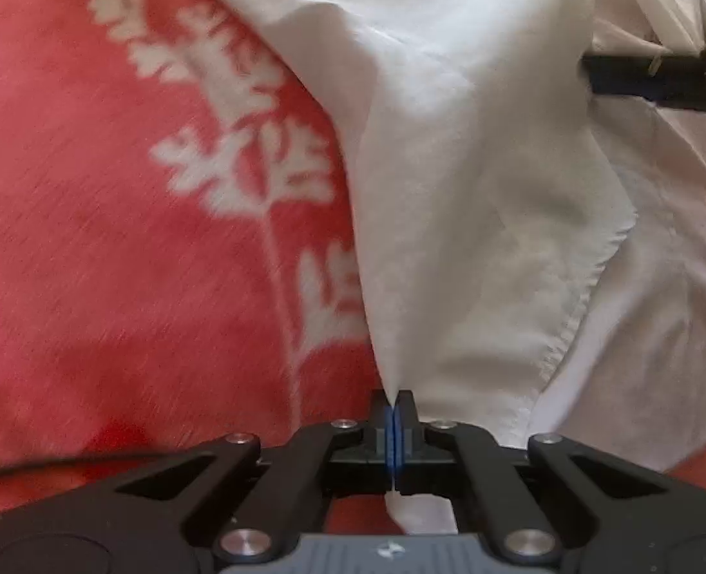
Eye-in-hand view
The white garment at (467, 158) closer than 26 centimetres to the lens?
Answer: Yep
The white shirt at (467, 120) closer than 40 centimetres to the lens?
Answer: Yep
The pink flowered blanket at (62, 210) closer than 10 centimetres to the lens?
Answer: Nope
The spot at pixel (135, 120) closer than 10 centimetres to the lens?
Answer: Nope
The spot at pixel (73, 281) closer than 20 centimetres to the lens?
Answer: Yep
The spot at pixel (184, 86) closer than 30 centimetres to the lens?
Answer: Yep
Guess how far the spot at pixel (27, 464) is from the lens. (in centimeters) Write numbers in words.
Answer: Twelve centimetres
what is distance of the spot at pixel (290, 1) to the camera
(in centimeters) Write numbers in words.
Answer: Seventeen centimetres
